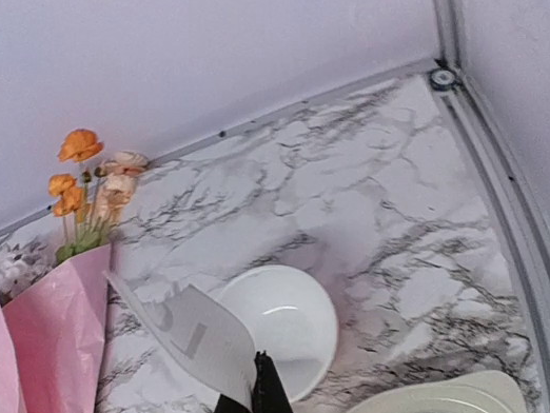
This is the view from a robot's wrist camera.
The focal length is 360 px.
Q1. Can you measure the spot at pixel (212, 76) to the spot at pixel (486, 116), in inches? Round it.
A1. 13 in

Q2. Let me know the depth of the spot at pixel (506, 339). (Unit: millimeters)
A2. 239 mm

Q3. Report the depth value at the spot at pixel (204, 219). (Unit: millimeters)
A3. 430 mm

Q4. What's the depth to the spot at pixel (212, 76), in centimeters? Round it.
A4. 43 cm

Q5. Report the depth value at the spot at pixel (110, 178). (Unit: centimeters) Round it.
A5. 49 cm

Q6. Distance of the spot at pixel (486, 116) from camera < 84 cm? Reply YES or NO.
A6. YES

